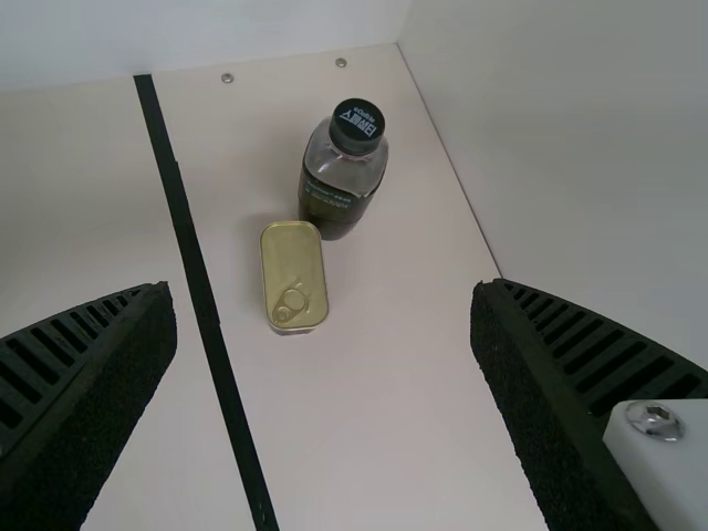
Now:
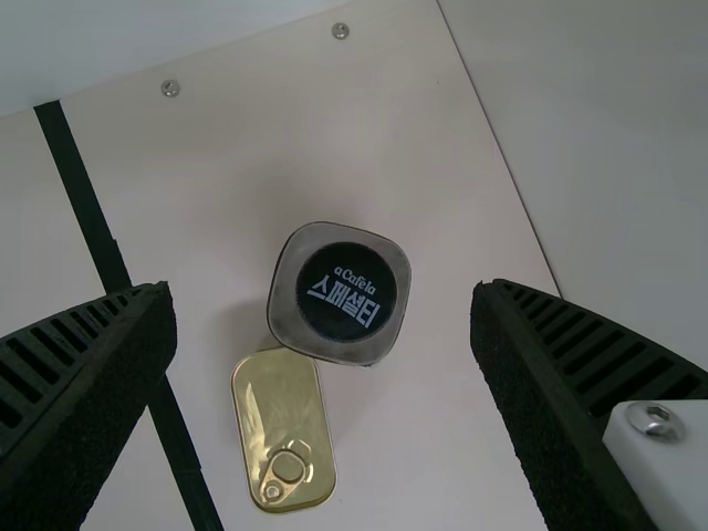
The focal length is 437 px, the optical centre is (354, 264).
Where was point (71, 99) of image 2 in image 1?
[159, 75]
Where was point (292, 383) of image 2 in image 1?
[302, 244]
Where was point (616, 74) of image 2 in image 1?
[500, 71]
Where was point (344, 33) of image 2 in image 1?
[343, 64]
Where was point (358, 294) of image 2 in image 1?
[366, 121]
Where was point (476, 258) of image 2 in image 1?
[425, 204]
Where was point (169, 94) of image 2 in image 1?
[226, 81]
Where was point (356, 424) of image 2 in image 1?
[339, 303]
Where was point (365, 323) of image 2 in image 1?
[369, 135]
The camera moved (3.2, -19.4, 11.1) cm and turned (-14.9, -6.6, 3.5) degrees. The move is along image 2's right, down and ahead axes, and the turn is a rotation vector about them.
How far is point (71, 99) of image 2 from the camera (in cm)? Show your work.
Match in image 1: (159, 75)
Lens distortion: small
With the camera's turn undone = (159, 75) rotated by (14.9, 6.6, -3.5) degrees = (176, -53)
Parallax in y = -53 − 99 = -152 px
Pixels from centre = -53 − 264 = -317 px
Depth = (focal length × move down − pixels from centre × move ahead) / parallax = (437 × (-19.4) − (-317) × 11.1) / (-152) = (-8477.8 − (-3518.7)) / (-152) = -4959.1 / (-152) = 32.6 cm
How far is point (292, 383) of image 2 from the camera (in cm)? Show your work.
Match in image 1: (302, 244)
Lens distortion: small
With the camera's turn undone = (302, 244) rotated by (14.9, 6.6, -3.5) degrees = (347, 128)
Parallax in y = 128 − 383 = -255 px
Pixels from centre = 128 − 264 = -136 px
Depth = (focal length × move down − pixels from centre × move ahead) / parallax = (437 × (-19.4) − (-136) × 11.1) / (-255) = (-8477.8 − (-1509.6)) / (-255) = -6968.2 / (-255) = 27.3 cm
